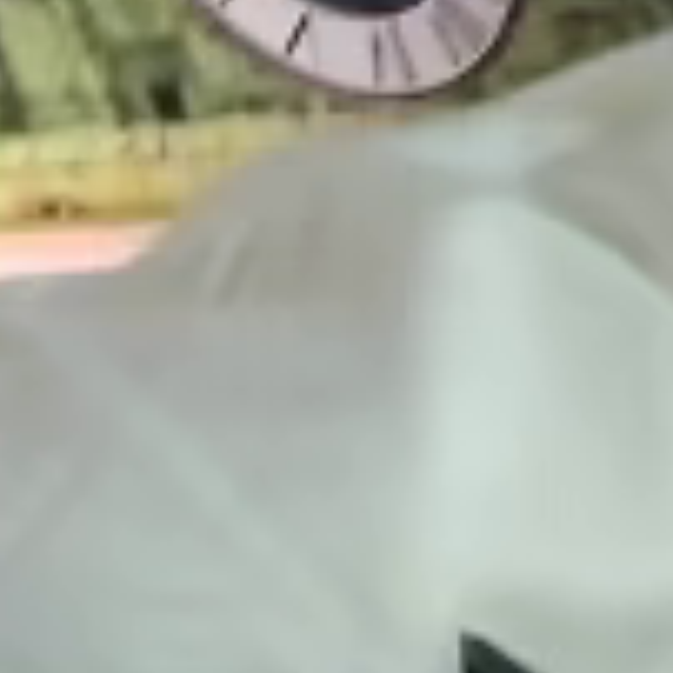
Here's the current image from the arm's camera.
### Estimate, in the real 3D scene, the distance from the spot at pixel x=123, y=243 to the spot at pixel x=9, y=96. Use a full sentence.
Going straight from the spot at pixel x=123, y=243 to the spot at pixel x=9, y=96 covers 5.4 cm.

### How far away from the viewer does the spot at pixel x=23, y=56 sit? Use a full sentence.
Seen from the camera, the spot at pixel x=23, y=56 lies at a depth of 48.8 cm.

### Where along the depth axis is the spot at pixel x=143, y=176, counting from the camera? Use a full sentence.
The spot at pixel x=143, y=176 lies at roughly 49.7 cm from the camera.

### depth from camera for the spot at pixel x=9, y=96
Use a full sentence.
The z-distance from the camera to the spot at pixel x=9, y=96 is 48.2 cm.

### please estimate depth for the spot at pixel x=329, y=96
Use a full sentence.
The z-distance from the camera to the spot at pixel x=329, y=96 is 53.7 cm.

### Report the depth value at the spot at pixel x=123, y=243. Use a full sentence.
The spot at pixel x=123, y=243 appears at a camera distance of 48.9 cm.

